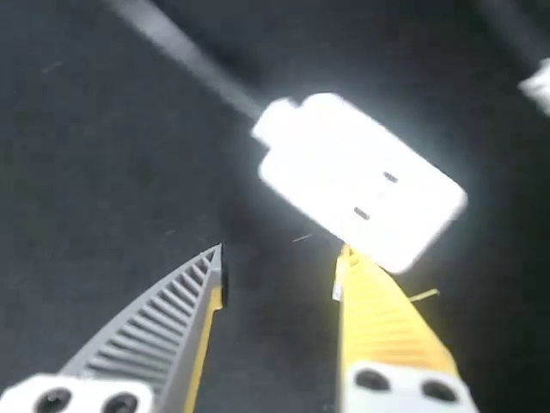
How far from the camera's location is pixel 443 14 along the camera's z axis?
11.1 cm

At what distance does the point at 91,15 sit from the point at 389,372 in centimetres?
12.3

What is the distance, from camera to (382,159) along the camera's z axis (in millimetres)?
122

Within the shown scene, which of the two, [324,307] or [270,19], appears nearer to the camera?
[270,19]

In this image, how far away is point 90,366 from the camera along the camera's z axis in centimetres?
7.9

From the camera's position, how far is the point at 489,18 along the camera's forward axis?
110 mm

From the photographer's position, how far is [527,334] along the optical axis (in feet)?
0.435

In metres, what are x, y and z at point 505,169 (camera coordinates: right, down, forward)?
(0.073, -0.009, 0.120)

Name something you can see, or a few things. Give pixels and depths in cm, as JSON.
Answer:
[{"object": "white outlet socket", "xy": [361, 181], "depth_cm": 12.4}]

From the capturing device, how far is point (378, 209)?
0.126m

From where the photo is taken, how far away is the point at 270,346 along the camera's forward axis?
14.0 cm

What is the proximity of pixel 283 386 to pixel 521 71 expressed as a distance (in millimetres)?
128

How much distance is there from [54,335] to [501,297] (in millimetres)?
158

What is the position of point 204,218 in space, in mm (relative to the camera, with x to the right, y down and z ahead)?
(-20, 6, 130)

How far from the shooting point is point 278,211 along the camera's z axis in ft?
0.419

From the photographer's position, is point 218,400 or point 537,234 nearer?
point 537,234
